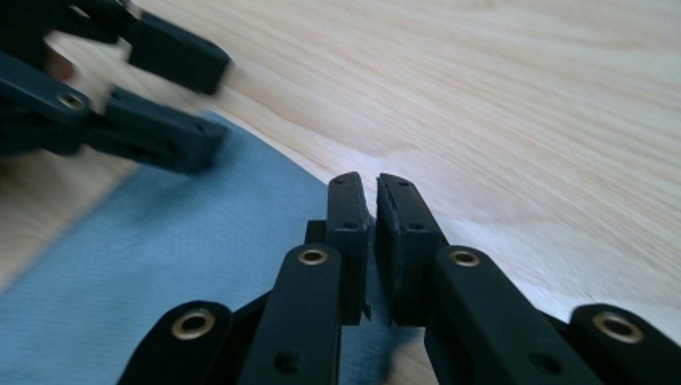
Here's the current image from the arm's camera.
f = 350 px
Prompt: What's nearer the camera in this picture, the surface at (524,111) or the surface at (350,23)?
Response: The surface at (524,111)

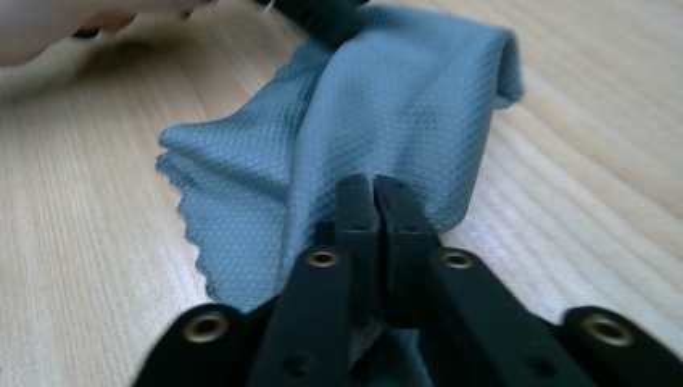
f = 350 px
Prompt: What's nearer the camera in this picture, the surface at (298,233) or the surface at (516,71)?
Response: The surface at (298,233)

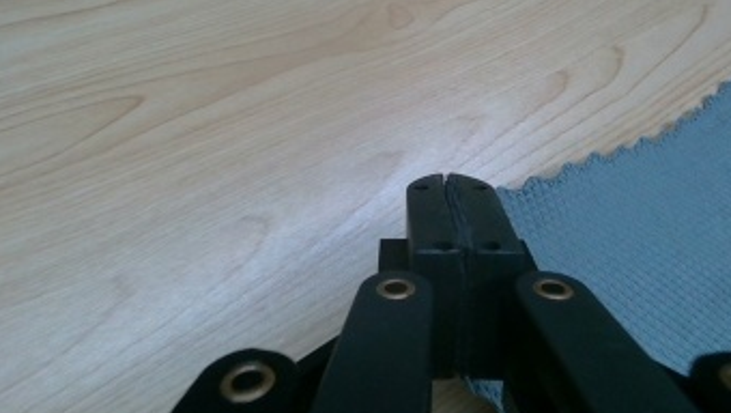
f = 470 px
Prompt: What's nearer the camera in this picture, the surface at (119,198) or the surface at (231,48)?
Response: The surface at (119,198)

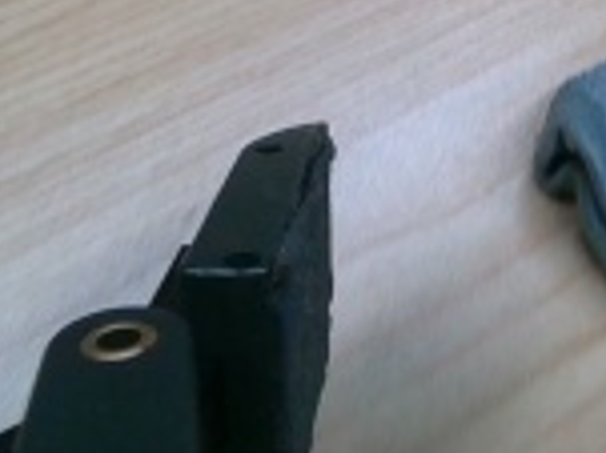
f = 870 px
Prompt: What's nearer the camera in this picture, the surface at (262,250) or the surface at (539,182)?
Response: The surface at (262,250)

